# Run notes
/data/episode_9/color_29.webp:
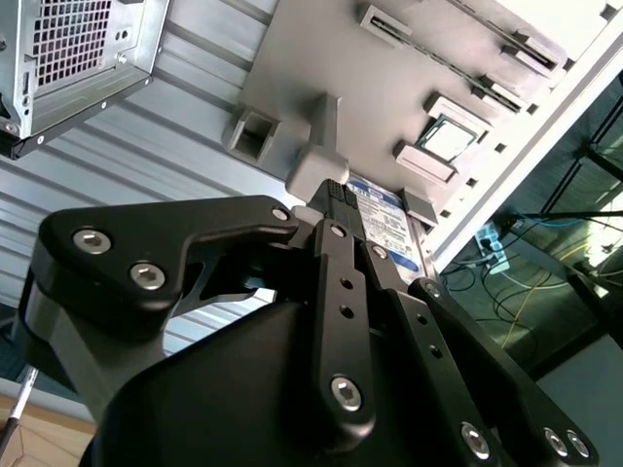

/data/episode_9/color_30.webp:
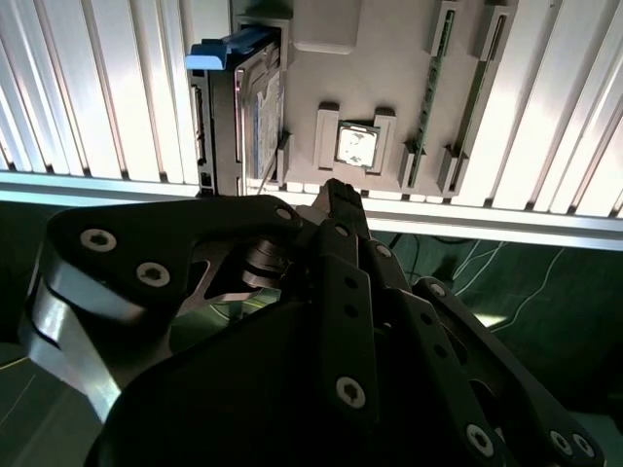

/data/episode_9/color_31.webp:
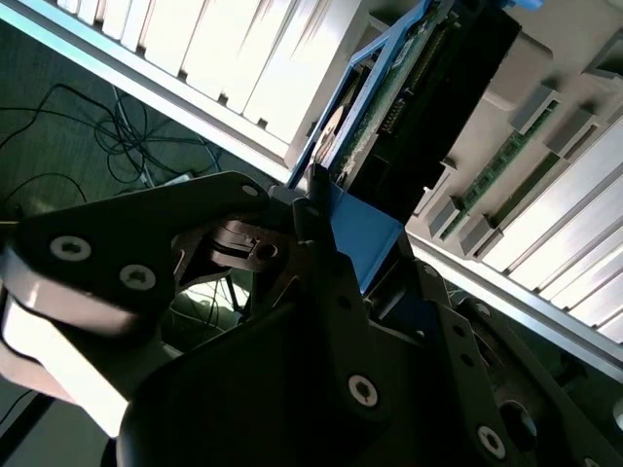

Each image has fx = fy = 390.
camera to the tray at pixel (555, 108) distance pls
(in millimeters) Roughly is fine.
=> About 278 millimetres.
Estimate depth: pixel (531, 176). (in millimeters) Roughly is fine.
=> About 323 millimetres.
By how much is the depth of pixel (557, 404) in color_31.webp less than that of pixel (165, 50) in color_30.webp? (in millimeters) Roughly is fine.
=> 225 millimetres.
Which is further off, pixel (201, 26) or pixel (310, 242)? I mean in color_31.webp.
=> Pixel (201, 26).
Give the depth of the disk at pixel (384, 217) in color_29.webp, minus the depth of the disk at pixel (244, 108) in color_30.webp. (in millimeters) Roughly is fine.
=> 127 millimetres.
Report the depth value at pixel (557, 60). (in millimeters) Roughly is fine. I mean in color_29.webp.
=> About 281 millimetres.
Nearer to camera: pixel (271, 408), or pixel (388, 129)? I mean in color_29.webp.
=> Pixel (271, 408).
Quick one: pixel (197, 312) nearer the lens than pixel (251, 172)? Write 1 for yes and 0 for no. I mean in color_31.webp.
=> 0
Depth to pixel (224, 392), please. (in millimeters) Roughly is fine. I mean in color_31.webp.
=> About 63 millimetres.
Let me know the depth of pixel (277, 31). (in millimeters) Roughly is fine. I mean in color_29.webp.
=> About 302 millimetres.
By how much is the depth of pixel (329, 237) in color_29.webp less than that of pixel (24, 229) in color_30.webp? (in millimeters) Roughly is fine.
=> 1388 millimetres.
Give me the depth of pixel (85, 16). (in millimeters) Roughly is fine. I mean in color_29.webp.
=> About 221 millimetres.
